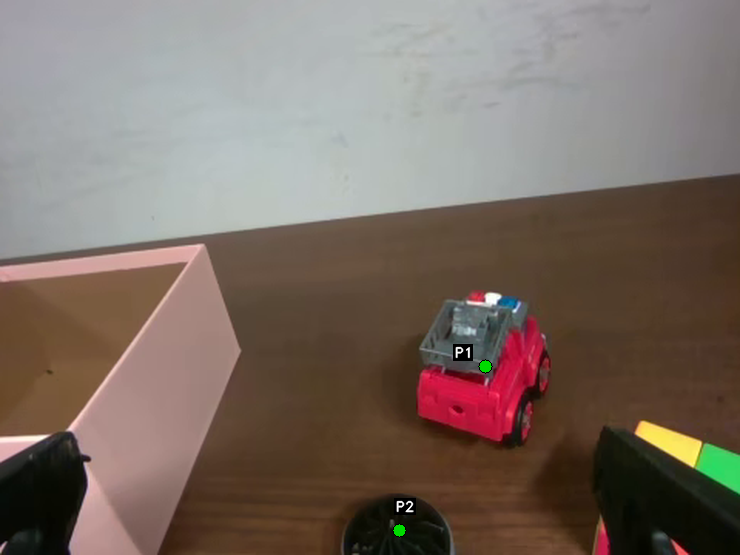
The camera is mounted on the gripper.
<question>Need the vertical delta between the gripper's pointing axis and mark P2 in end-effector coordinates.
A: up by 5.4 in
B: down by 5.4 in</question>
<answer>B</answer>
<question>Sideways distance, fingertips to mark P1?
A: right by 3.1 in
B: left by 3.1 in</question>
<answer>A</answer>
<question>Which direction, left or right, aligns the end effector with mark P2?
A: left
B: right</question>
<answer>B</answer>
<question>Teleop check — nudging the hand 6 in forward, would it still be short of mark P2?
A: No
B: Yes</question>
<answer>A</answer>
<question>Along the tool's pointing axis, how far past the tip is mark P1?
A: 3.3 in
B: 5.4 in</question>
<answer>B</answer>
